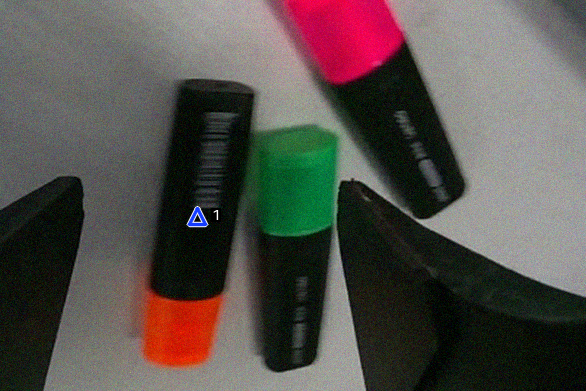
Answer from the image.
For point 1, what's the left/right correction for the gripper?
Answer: 0.4 centimeters to the left
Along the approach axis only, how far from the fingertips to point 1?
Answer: 0.8 centimeters
